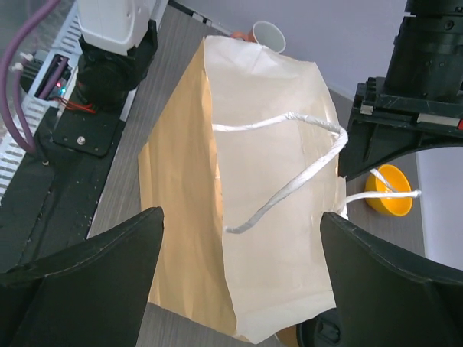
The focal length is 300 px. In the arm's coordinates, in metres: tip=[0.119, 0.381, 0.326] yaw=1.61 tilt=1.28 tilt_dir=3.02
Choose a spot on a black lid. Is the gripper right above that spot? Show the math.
Black lid: at (318, 334)
Going straight down, the gripper lands at: (134, 267)
Offset right in the picture ≈ 0.220 m
Offset up in the picture ≈ -0.081 m
Picture right, in the arm's axes = (cos(yaw), sin(yaw)) = (cos(1.61), sin(1.61)) = (-0.039, 0.999)
Picture up, in the arm's axes = (-sin(yaw), cos(yaw)) = (-0.999, -0.039)
Move = offset right · picture right + offset up · picture up = 0.220 · (-0.039, 0.999) + (-0.081) · (-0.999, -0.039) = (0.072, 0.223) m
New position = tip + move = (0.119, 0.381) + (0.072, 0.223) = (0.191, 0.604) m
Distance to move = √(0.072² + 0.223²) = 0.234 m
Lined up (within 0.02 m)? 0.234 ≥ 0.02, so no
